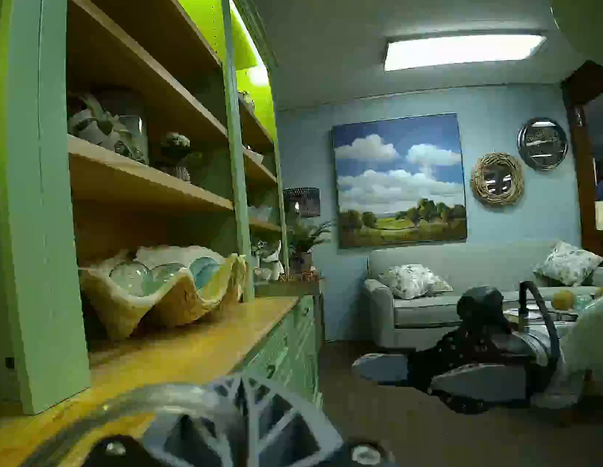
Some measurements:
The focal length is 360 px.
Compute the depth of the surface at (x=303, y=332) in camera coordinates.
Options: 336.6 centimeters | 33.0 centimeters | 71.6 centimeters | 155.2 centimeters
155.2 centimeters

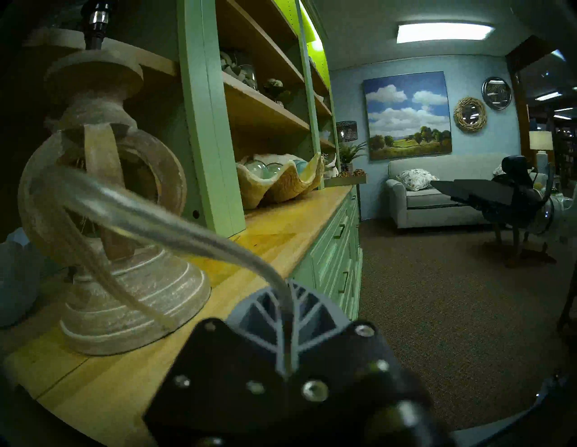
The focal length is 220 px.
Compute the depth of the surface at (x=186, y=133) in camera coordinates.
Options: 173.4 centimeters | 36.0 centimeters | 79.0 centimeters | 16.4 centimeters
36.0 centimeters

